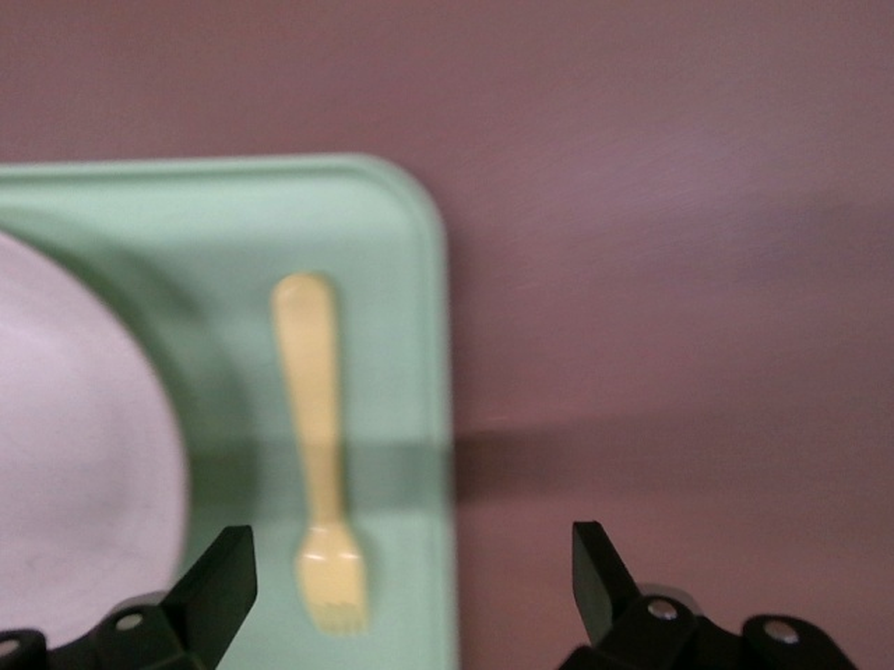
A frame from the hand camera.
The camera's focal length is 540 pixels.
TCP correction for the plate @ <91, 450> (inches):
left: 5.3, then up: 0.3
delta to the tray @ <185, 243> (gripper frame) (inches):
left: 3.5, then up: 3.5, then forward: 2.0
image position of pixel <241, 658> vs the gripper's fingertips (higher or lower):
lower
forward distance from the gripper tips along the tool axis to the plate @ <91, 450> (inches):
2.2
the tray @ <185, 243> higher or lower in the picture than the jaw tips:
higher
